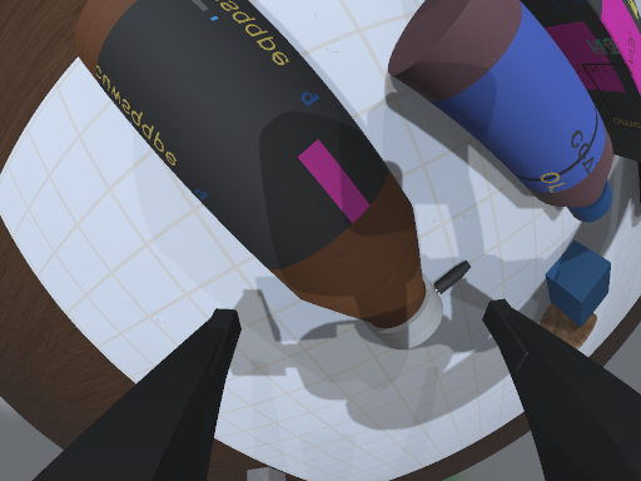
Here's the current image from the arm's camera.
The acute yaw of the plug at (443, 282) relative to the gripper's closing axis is 38°.
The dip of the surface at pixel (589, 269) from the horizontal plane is 90°.
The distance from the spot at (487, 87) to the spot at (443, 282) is 3.7 in.
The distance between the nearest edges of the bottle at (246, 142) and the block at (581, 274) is 4.4 in.
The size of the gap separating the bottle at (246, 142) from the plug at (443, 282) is 0.6 in.
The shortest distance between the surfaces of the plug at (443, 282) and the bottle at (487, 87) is 1.8 in.
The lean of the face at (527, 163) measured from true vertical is 21°.
